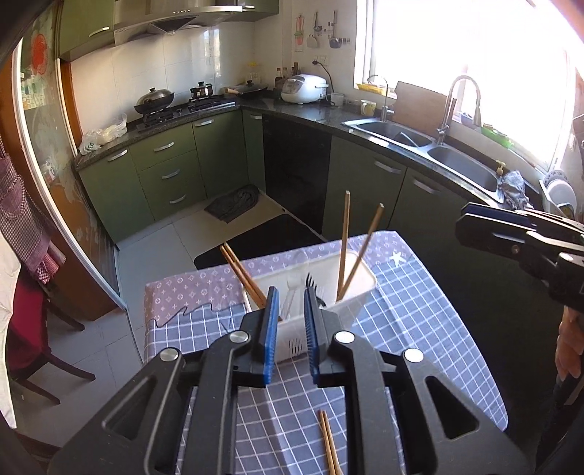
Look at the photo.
viewer distance to point 425,177: 68 centimeters
which nearer point 395,183 or the white plastic slotted utensil caddy at 360,289: The white plastic slotted utensil caddy at 360,289
farther from lens, point 448,237 or point 226,355: Point 448,237
depth to point 401,367: 6 centimeters
point 264,219 depth (from camera): 167 centimeters
